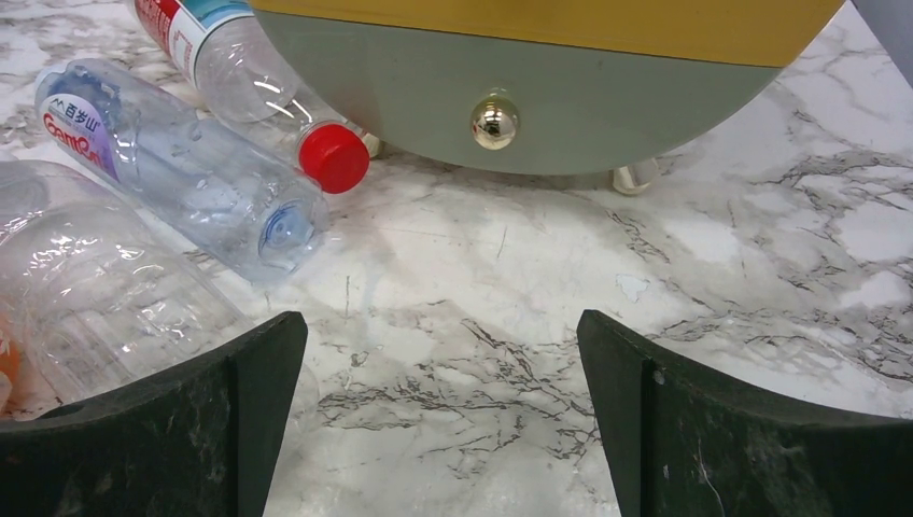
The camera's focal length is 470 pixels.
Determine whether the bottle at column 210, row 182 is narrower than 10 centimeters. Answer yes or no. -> Yes
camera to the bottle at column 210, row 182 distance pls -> Approximately 20.9 centimeters
